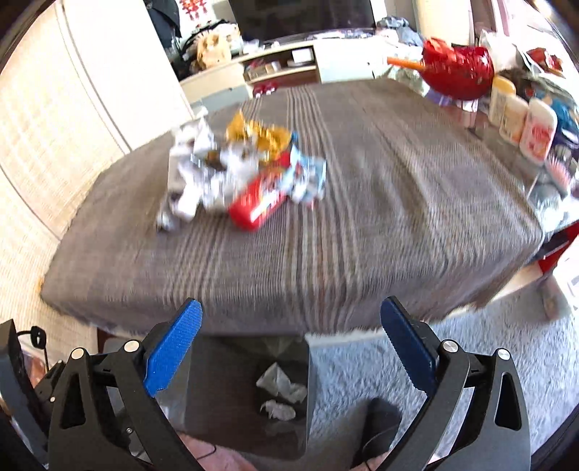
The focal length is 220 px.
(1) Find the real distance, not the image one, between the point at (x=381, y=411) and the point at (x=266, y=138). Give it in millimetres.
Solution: approximately 540 mm
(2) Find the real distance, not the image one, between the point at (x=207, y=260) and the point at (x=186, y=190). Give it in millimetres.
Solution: approximately 80 mm
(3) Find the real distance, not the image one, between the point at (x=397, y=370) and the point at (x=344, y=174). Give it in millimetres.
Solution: approximately 444 mm
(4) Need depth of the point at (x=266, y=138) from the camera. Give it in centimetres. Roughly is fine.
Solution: approximately 24 cm
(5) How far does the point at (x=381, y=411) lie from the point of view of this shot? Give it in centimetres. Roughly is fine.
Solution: approximately 34 cm
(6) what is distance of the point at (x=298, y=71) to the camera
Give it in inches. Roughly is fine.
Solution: approximately 52 in
